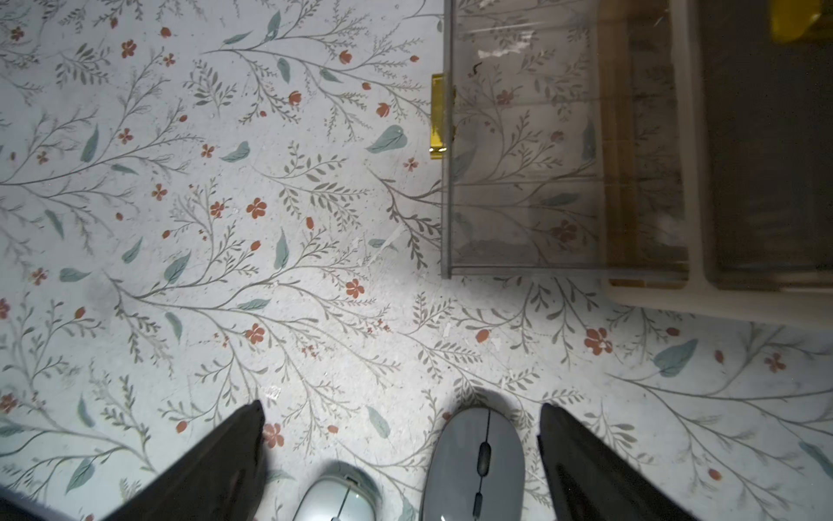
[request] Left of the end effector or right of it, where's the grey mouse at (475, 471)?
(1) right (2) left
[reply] (1) right
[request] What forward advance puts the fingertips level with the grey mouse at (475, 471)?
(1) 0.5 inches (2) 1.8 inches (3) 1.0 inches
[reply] (2) 1.8 inches
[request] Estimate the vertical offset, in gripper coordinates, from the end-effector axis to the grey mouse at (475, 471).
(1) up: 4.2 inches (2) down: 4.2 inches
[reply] (2) down: 4.2 inches
